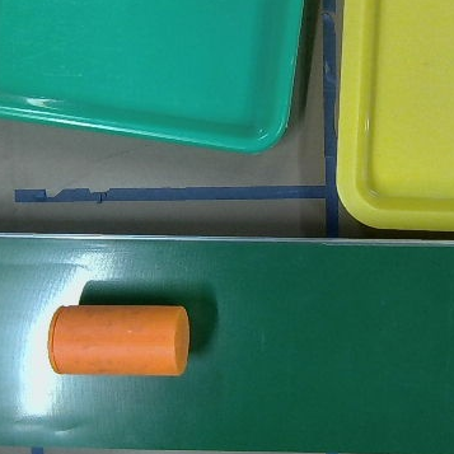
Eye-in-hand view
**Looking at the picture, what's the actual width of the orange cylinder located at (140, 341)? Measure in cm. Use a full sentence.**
Measured across, the orange cylinder located at (140, 341) comes to 4.4 centimetres.

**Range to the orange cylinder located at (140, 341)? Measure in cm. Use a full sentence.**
From the look of it, the orange cylinder located at (140, 341) is 37.2 centimetres from the camera.

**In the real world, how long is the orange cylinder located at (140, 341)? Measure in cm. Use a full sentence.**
From one end to the other, the orange cylinder located at (140, 341) is roughly 8.7 centimetres.

